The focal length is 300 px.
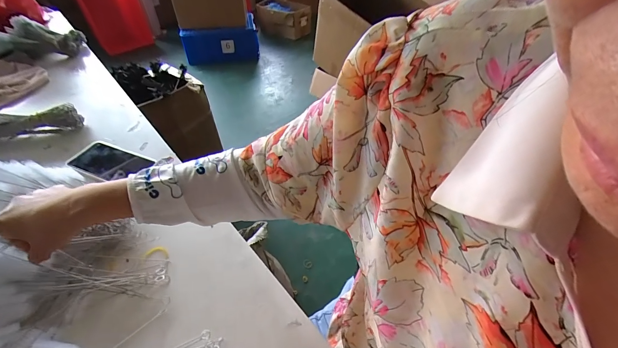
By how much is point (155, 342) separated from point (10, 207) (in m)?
0.218

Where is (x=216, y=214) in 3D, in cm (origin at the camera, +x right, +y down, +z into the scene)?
(-11.2, 5.0, 35.8)

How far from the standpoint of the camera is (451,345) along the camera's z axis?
179mm

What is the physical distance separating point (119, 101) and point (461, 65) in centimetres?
77.7

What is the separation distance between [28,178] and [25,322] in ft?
0.669

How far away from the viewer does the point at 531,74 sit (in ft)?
0.486

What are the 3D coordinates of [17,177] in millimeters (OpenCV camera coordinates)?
(-417, 5, 423)

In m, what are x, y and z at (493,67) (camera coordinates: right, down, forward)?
(0.099, -0.057, 0.158)

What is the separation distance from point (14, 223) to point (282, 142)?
29.5cm

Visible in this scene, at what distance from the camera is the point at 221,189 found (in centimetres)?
34.0

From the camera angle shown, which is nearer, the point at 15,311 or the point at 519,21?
the point at 519,21

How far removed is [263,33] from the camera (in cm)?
258.8

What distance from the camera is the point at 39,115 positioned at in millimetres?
605

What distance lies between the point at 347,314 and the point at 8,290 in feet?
1.322

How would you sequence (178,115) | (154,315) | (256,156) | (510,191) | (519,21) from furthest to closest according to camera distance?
(178,115), (154,315), (256,156), (519,21), (510,191)

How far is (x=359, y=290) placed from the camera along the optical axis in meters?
0.344

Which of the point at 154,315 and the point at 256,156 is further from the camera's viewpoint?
the point at 154,315

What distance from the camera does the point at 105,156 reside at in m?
0.569

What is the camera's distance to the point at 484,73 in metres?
0.161

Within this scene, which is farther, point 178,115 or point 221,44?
point 221,44

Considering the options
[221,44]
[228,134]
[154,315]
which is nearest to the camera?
[154,315]

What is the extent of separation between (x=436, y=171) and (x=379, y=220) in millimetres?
50

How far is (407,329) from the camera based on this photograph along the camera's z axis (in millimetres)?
205
